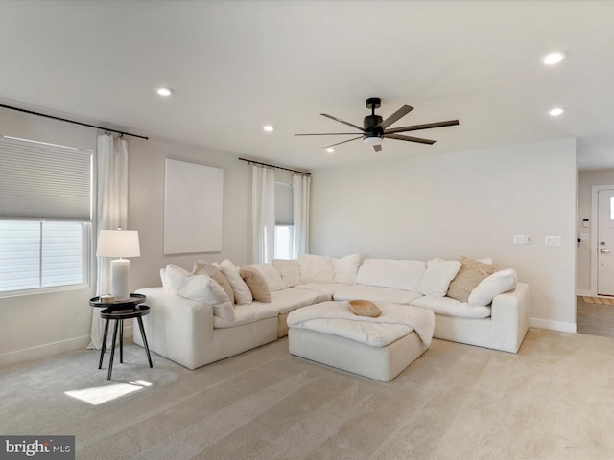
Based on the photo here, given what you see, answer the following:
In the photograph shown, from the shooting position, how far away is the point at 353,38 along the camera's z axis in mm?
2119

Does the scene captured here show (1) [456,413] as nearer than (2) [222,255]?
Yes

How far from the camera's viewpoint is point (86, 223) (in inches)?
152

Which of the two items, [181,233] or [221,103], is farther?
[181,233]

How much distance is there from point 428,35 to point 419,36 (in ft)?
0.17

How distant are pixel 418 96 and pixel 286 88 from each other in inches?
46.0

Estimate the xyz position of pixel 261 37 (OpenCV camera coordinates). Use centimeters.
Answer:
(-28, -119, 211)

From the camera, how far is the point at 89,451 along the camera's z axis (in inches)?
77.2

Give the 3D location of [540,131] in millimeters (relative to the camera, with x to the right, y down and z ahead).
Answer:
(2810, -1183, 4094)

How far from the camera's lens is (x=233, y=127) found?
4.04 m

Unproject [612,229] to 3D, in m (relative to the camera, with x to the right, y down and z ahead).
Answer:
(5.87, -0.01, 6.54)

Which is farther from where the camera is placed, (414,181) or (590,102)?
(414,181)

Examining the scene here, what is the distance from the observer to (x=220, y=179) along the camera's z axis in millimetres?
5137

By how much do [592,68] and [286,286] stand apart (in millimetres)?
4131

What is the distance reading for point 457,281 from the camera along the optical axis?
4.26m

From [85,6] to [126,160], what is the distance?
2.43 m

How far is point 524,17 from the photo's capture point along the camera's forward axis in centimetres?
189

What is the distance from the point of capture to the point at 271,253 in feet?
19.3

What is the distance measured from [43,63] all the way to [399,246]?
501cm

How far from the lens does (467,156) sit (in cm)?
508

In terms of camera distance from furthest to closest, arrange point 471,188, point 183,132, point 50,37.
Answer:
point 471,188
point 183,132
point 50,37

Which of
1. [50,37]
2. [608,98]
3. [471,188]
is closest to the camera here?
[50,37]

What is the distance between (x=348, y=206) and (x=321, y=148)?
64.9 inches
